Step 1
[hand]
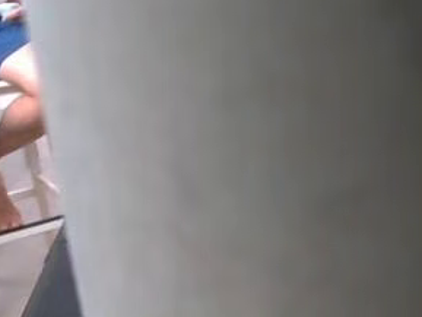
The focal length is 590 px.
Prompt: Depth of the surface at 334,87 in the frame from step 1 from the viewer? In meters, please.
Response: 0.044 m.

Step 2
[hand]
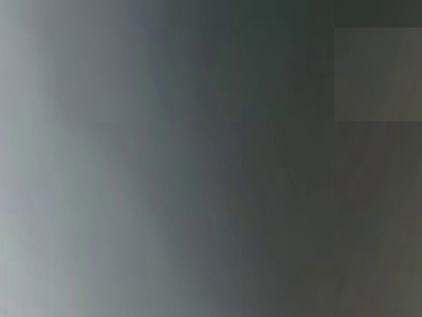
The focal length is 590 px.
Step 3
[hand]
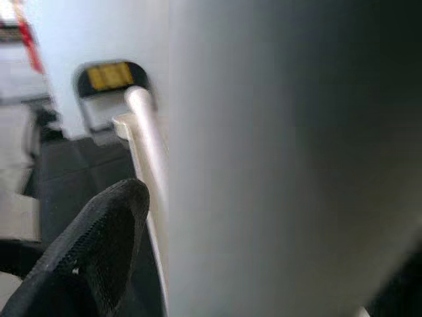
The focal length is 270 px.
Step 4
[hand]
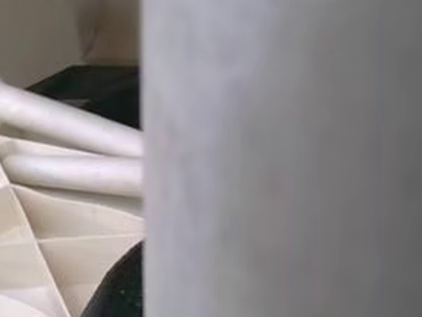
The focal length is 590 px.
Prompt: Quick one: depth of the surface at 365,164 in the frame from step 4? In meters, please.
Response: 0.048 m.

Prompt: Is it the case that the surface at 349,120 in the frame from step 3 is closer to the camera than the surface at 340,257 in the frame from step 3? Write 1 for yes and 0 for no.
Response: 0

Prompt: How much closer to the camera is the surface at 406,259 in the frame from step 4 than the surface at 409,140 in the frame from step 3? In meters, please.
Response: 0.037 m.

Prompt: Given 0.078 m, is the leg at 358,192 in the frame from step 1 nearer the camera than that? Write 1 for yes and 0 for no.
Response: 1

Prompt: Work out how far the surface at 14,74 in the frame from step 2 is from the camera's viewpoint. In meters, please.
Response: 0.055 m.

